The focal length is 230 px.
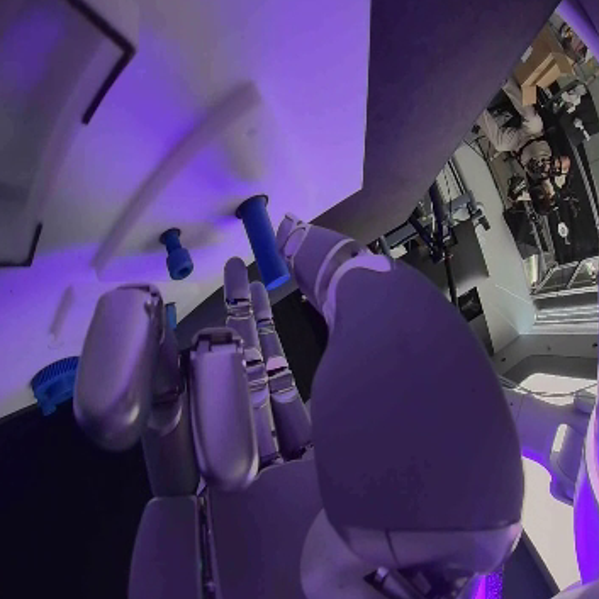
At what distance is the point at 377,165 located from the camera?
198 mm

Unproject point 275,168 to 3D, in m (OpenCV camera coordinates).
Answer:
(-0.014, -0.058, 0.121)

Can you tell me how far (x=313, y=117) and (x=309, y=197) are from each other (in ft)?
0.253

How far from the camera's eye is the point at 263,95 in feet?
0.253

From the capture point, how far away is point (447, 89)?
0.119 meters

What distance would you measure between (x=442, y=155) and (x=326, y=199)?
0.169 metres

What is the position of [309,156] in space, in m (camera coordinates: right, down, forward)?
(0.005, -0.069, 0.129)

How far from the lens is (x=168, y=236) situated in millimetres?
107

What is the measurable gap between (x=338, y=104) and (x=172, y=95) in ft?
0.250

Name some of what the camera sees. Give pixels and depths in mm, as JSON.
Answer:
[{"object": "peg", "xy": [260, 236], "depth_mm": 127}]

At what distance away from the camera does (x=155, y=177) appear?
0.078 m

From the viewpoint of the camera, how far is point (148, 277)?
0.132 m

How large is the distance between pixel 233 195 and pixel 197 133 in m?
0.044

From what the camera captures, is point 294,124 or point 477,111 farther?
point 477,111

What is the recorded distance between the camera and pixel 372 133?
0.146 meters

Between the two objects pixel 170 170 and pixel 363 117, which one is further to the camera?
pixel 363 117

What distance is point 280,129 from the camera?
3.86 inches

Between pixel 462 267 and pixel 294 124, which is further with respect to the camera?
pixel 462 267
